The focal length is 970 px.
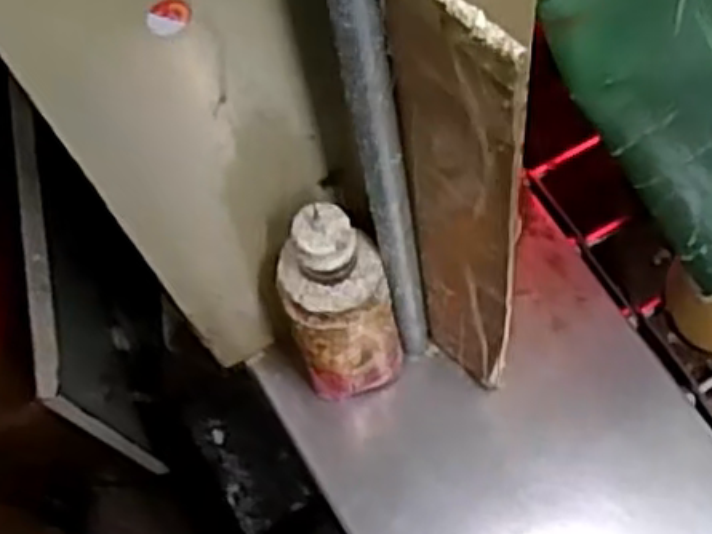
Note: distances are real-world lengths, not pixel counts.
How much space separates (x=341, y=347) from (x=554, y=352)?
0.16 metres

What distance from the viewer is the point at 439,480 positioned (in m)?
0.61

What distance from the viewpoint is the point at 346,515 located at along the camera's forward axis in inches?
23.99

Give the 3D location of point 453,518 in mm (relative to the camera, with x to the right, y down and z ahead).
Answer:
(63, 160, 601)

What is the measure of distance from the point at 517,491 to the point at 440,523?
5.4cm

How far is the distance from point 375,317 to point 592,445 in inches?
6.97

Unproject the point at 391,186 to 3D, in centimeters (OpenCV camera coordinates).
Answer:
(2.0, -3.9, 48.3)

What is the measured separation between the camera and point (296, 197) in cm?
55.0

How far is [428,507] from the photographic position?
23.67 inches

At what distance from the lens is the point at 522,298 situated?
66.8 cm

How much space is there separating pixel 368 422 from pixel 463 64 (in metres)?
0.35

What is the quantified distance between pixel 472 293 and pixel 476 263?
36 millimetres

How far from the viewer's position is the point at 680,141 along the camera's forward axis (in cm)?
55.9

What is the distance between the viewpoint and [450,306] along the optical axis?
583 millimetres

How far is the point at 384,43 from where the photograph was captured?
1.299ft

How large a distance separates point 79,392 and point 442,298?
1.632 ft

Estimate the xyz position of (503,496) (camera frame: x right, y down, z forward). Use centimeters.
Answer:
(9.6, 14.8, 60.8)

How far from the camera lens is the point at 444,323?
62.0 cm
